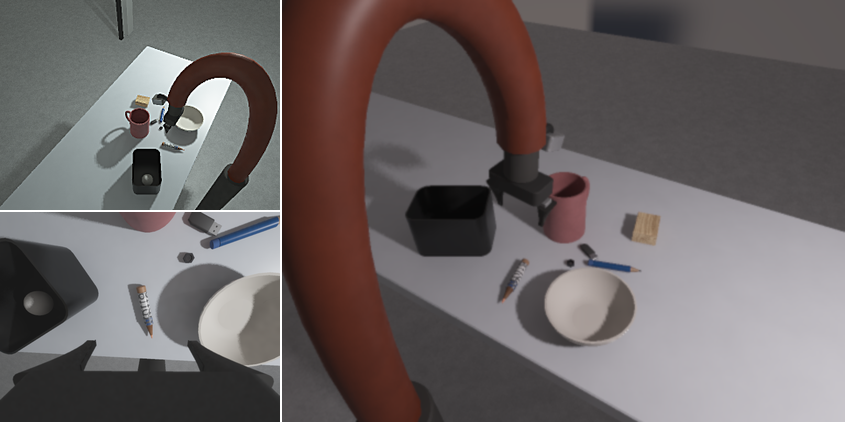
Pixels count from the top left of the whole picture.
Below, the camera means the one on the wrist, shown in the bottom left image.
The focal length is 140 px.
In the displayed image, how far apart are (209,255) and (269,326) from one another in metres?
0.139

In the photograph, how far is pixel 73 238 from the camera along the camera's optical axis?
0.667 feet

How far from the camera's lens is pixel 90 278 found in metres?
0.222

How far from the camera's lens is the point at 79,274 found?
0.200 metres

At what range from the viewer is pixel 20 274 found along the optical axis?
216 mm

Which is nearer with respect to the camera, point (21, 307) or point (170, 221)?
point (170, 221)

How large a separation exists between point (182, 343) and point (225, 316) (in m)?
0.082

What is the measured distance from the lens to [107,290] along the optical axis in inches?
8.94

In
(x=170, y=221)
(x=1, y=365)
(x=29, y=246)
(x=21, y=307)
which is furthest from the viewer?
(x=1, y=365)

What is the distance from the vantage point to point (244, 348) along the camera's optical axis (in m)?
0.216

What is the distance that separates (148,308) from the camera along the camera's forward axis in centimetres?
21.8

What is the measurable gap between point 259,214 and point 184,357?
23.1 cm

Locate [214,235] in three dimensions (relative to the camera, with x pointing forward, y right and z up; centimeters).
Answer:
(17.7, 9.7, 10.5)

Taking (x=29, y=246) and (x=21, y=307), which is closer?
(x=29, y=246)

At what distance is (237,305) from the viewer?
0.209 meters

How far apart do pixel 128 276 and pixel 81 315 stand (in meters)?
0.115

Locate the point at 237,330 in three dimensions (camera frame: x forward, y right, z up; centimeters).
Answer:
(22.3, 15.9, -2.2)
